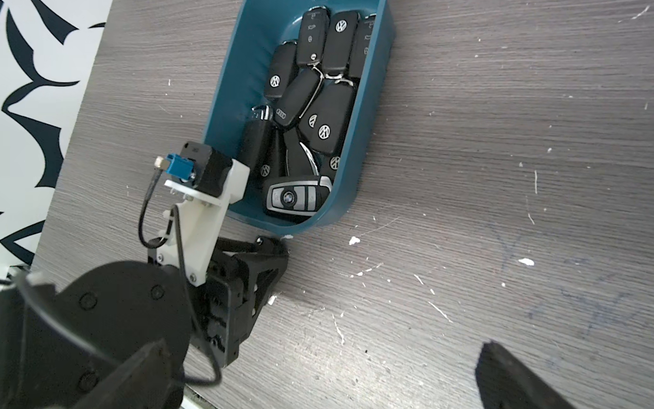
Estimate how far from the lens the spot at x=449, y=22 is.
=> 286 mm.
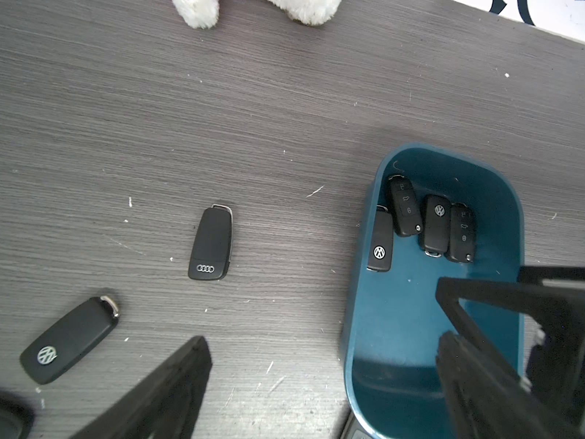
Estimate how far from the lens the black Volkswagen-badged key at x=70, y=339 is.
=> 226 mm.
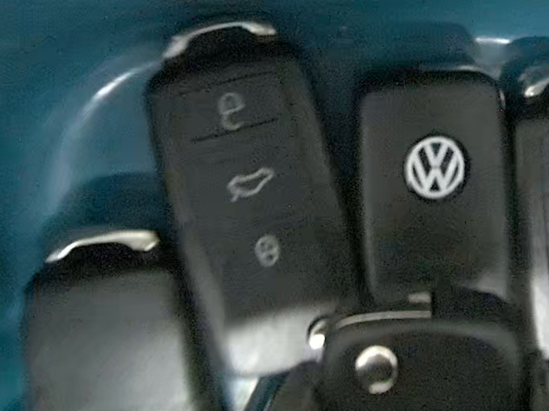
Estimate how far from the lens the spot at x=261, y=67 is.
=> 102 mm.
